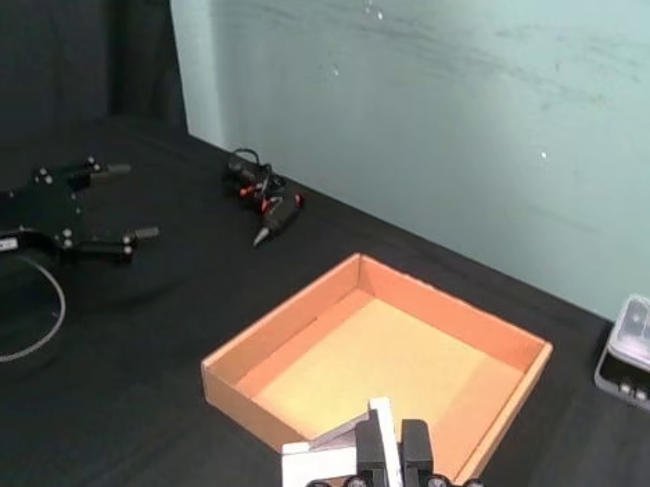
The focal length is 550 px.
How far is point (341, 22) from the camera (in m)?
0.94
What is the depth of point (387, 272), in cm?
52.4
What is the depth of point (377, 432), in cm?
15.1
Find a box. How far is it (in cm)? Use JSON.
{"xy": [367, 332], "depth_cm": 50.1}
